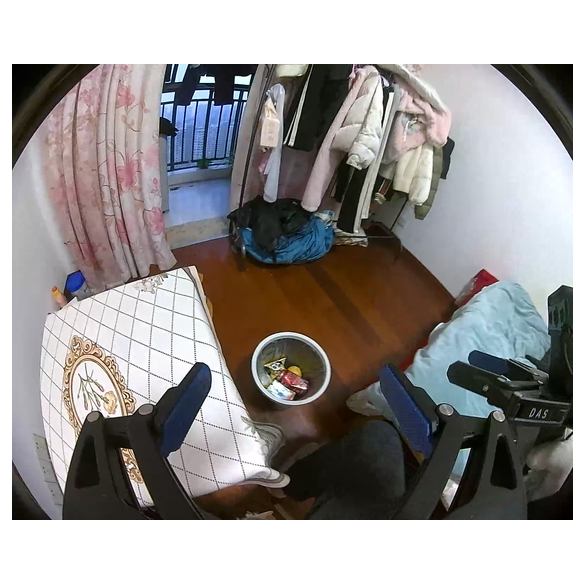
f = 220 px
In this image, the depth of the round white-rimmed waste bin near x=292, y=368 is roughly 80.1 centimeters.
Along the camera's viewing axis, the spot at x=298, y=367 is 80.4 centimeters out.
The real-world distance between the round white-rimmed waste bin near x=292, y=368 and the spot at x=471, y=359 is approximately 67.8 centimeters.
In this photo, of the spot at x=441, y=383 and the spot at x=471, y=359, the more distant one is the spot at x=441, y=383.
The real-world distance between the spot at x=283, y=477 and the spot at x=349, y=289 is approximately 114.9 centimeters.
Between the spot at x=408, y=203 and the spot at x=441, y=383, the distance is 169.2 centimeters.
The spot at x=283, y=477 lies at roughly 35.1 centimeters from the camera.
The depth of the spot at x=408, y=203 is 155.1 centimeters.
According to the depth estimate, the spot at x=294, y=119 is 74.4 centimeters from the camera.
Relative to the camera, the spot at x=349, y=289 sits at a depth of 133.6 centimeters.
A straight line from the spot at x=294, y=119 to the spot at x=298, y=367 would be 110.8 centimeters long.
